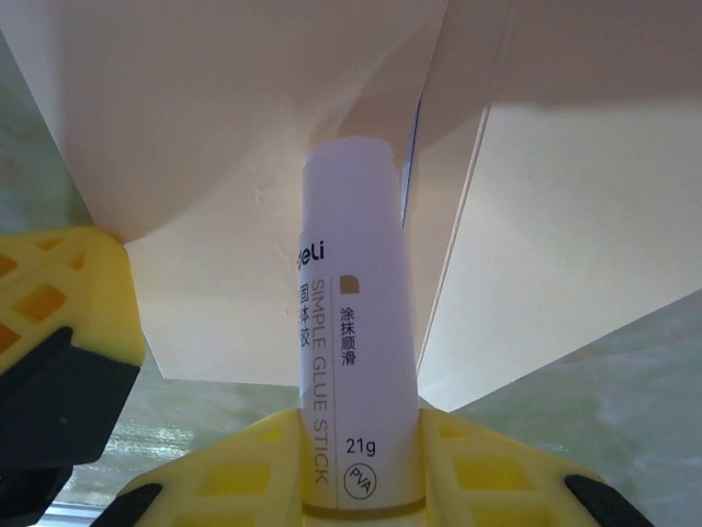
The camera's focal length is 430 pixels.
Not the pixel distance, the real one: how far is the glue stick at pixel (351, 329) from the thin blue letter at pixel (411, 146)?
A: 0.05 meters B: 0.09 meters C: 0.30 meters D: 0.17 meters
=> A
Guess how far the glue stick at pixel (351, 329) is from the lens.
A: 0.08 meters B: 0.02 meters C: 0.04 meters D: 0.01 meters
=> A
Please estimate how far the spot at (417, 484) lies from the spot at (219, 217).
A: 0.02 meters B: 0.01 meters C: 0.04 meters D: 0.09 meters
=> D
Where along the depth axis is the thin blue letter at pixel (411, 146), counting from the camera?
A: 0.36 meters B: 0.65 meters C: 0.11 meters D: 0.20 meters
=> C
